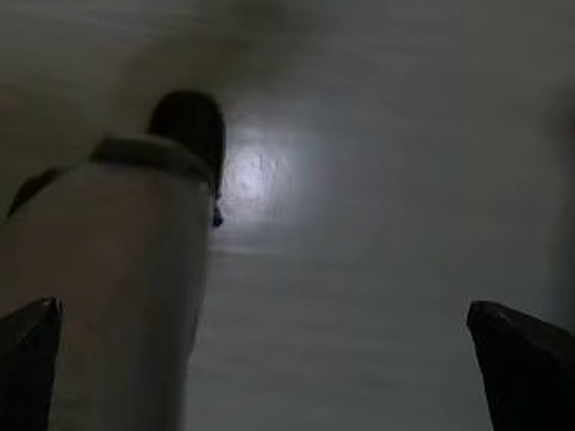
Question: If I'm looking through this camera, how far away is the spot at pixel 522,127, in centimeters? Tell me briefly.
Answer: The spot at pixel 522,127 has a depth from the camera of 64.0 centimeters.

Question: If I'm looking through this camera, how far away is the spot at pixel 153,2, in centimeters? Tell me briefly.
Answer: The spot at pixel 153,2 has a depth from the camera of 59.6 centimeters.

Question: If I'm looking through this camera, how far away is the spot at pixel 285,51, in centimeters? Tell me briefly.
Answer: The spot at pixel 285,51 has a depth from the camera of 61.3 centimeters.

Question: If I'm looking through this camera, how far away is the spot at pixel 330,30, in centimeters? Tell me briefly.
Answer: The spot at pixel 330,30 has a depth from the camera of 61.3 centimeters.

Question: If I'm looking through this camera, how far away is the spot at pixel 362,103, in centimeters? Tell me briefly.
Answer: The spot at pixel 362,103 has a depth from the camera of 62.4 centimeters.

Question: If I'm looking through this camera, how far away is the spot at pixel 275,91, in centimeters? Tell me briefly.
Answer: The spot at pixel 275,91 has a depth from the camera of 61.7 centimeters.

